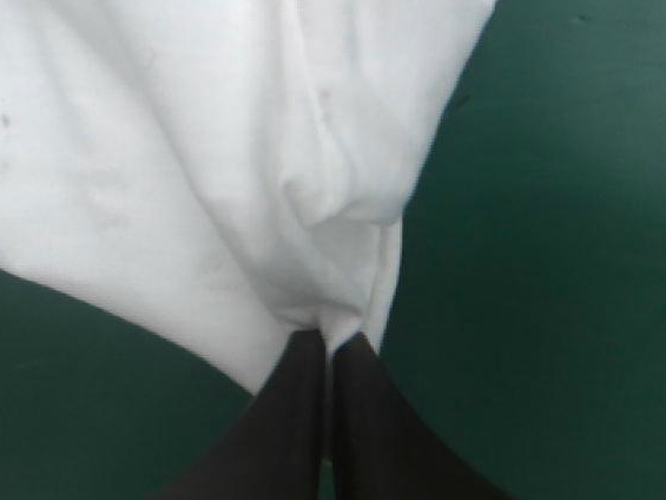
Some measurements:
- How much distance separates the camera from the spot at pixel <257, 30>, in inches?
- roughly 4.2 in
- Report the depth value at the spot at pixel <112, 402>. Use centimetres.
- roughly 16.7 cm
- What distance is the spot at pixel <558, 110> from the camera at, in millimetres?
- roughly 118 mm
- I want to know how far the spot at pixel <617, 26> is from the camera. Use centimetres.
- roughly 10.9 cm
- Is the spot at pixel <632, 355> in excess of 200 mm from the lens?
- nope
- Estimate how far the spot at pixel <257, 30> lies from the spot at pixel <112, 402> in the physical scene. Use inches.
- roughly 4.5 in
